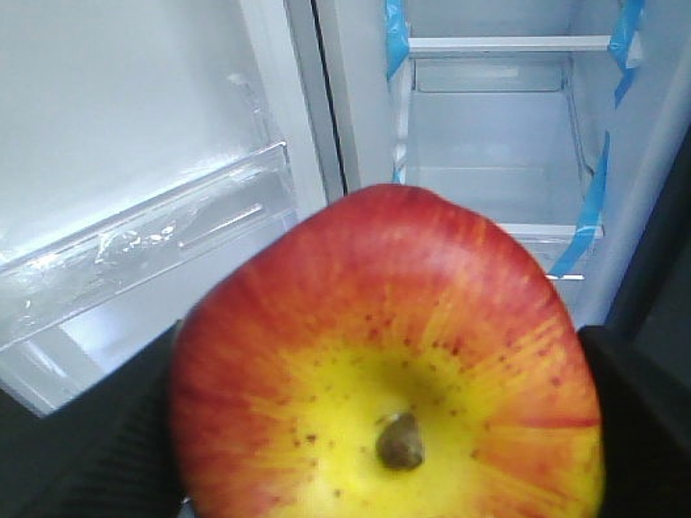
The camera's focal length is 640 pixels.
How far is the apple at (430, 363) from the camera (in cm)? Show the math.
Physical size ≈ 6.0 cm
Opposite edges: (172, 363), (585, 363)
Apparent size = 585 - 172 = 413 px
Distance = focal length * physical size / apparent size = 640 * 6.0 / 413 = 9.3 cm
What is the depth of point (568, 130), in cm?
109.6
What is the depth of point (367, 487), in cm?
8.9
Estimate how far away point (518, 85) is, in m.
1.140
